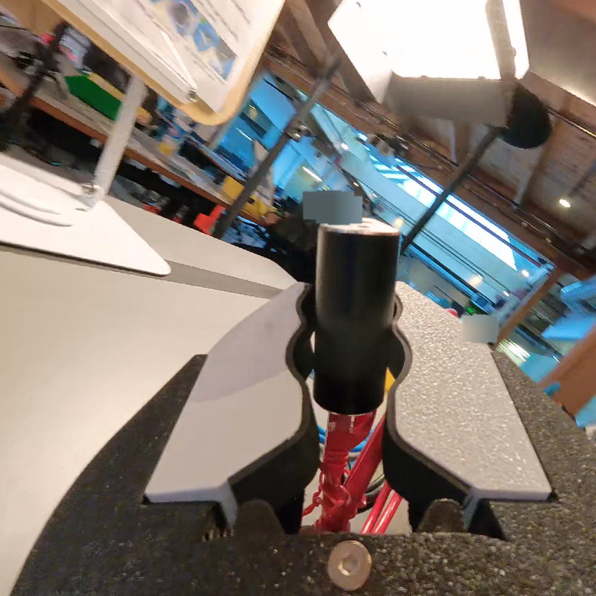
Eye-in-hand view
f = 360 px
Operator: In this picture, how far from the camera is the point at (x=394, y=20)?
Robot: about 24.6 in
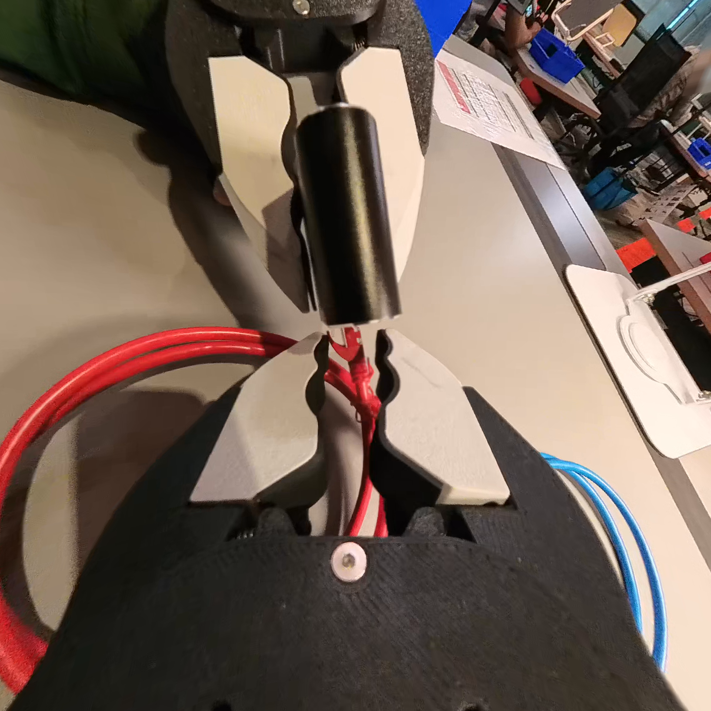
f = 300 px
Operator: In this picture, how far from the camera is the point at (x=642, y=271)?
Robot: about 51.5 in
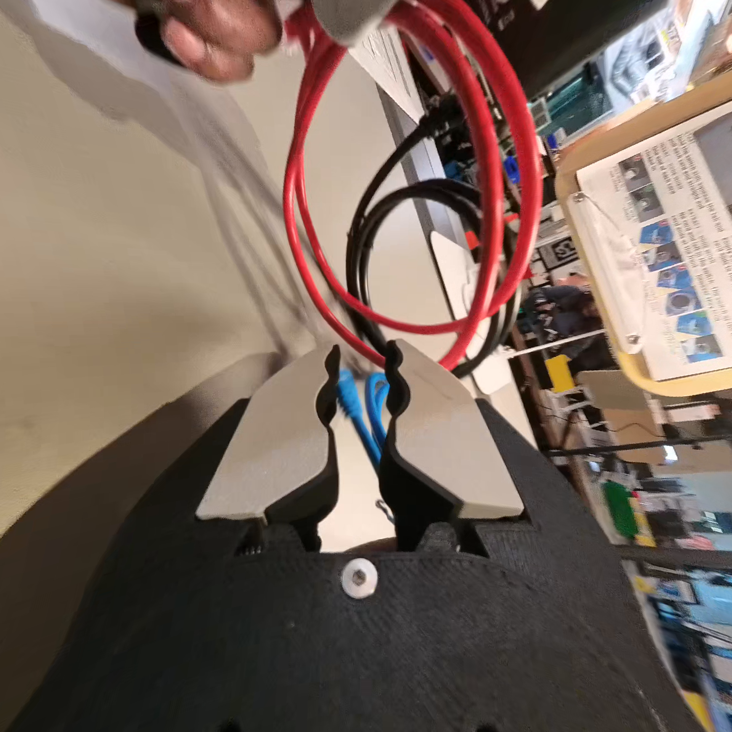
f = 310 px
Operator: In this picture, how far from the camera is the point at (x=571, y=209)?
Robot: about 15.7 in
